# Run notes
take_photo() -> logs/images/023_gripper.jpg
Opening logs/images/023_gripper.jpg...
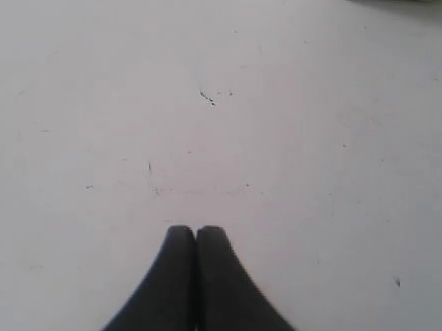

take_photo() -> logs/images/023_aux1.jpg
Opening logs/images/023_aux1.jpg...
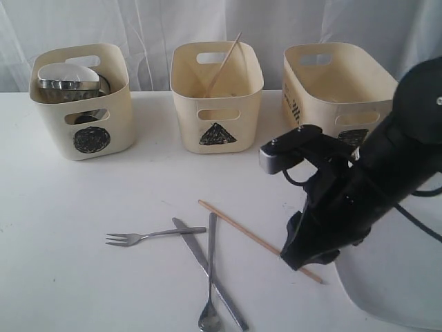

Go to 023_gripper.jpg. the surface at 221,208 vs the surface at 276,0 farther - the surface at 276,0
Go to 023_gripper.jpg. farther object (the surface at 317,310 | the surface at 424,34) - the surface at 424,34
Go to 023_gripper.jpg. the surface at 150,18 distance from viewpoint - 14 in
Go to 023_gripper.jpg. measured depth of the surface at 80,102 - 11 in
